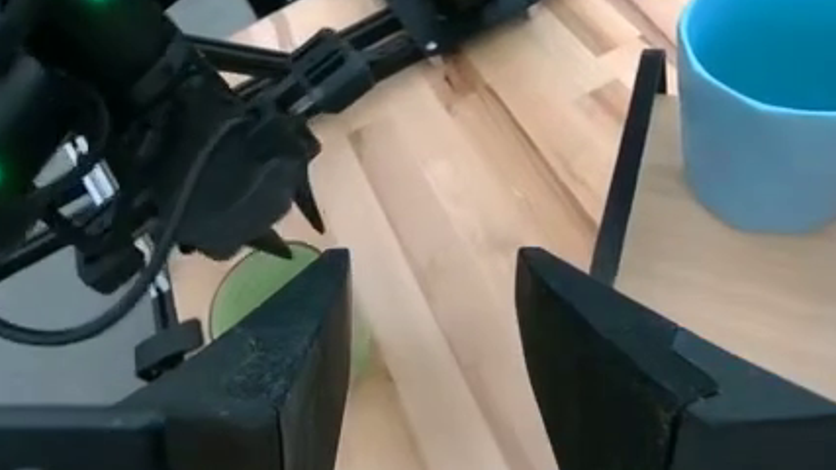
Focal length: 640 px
In the photo, the blue mug near (823, 32) is found to the right of the gripper.
The forward distance from the fingertips along the approach axis to the blue mug near (823, 32) is 172 mm.
The vertical component of the blue mug near (823, 32)'s offset from the gripper axis, in the wrist image, is 14 mm up.
